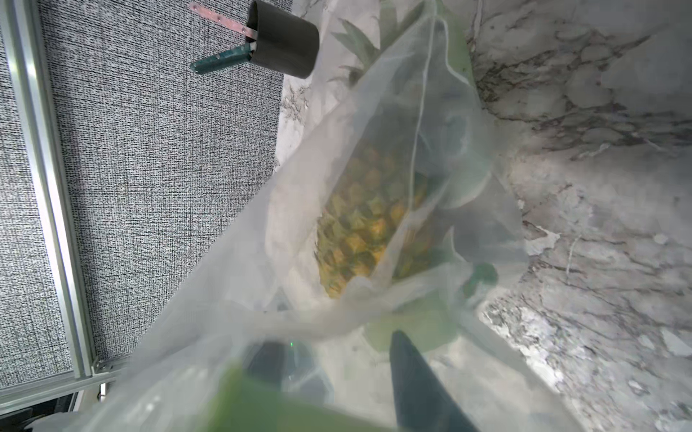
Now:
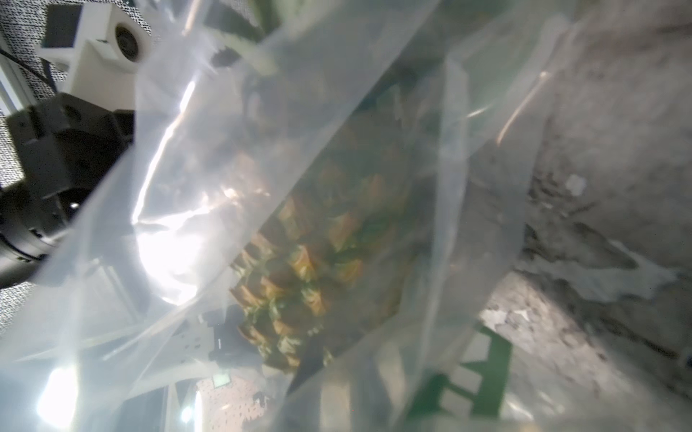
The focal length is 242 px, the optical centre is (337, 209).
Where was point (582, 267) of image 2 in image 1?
[531, 242]
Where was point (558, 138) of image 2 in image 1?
[516, 187]
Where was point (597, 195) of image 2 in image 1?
[534, 210]
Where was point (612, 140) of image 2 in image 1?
[536, 188]
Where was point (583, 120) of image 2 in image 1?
[525, 180]
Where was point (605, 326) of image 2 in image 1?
[543, 267]
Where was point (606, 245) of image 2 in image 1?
[539, 230]
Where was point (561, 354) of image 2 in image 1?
[527, 288]
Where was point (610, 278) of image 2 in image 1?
[542, 244]
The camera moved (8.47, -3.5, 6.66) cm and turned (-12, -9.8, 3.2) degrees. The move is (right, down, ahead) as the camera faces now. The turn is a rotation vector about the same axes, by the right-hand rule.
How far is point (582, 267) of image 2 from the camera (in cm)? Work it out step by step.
In image 1: (531, 242)
Lens distortion: small
Without the rotation = (531, 242) rotated by (12, 9.8, -3.2) degrees = (610, 178)
Parallax in y = 178 - 267 = -89 px
Pixels from centre = 178 - 209 = -31 px
Depth = (focal length · move down - pixels from centre · move ahead) / parallax = (242 · (-3.5) - (-31) · 6.66) / (-89) = (-847 - (-206.46)) / (-89) = -640.54 / (-89) = 7.2 cm
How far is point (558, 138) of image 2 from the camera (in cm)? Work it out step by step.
In image 1: (516, 187)
Lens distortion: small
Without the rotation = (516, 187) rotated by (12, 9.8, -3.2) degrees = (599, 112)
Parallax in x = 599 - 558 = 41 px
Pixels from centre = 599 - 337 = 262 px
Depth = (focal length · move right - pixels from centre · move ahead) / parallax = (242 · 8.47 - 262 · 6.66) / 41 = (2049.74 - 1744.92) / 41 = 304.82 / 41 = 7.4 cm
